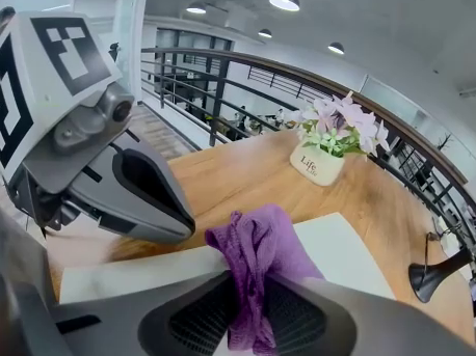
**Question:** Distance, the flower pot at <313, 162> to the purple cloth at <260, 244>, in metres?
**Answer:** 0.289 metres

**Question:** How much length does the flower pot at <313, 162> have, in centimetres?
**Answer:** 11.9 centimetres

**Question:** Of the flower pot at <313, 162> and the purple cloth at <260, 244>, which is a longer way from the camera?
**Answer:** The flower pot

